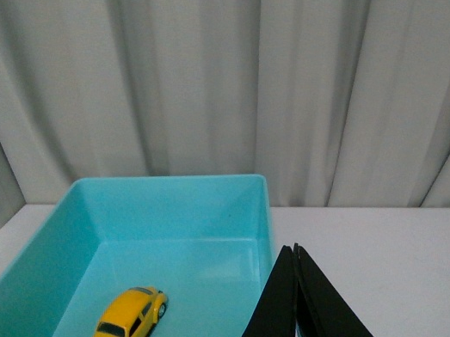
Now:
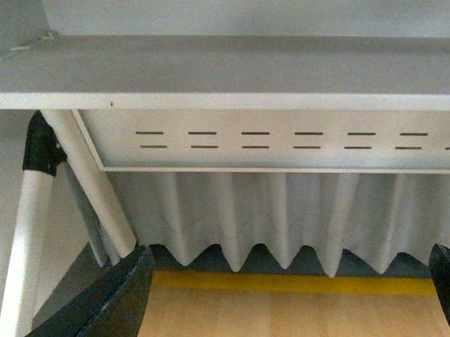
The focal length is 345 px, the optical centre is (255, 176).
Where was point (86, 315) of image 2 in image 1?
on the gripper
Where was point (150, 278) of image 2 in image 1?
on the gripper
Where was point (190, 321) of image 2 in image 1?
hidden
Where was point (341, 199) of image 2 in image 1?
hidden
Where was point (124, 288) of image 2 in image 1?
on the gripper
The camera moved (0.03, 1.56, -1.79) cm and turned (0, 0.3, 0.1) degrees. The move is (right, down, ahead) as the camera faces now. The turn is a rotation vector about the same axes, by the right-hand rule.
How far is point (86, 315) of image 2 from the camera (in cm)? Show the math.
Match in image 1: it moves with the camera, so can't triangulate
Depth ≈ 7.0 cm
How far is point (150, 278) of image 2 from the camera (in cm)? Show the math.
Match in image 1: it moves with the camera, so can't triangulate
Depth ≈ 9.8 cm
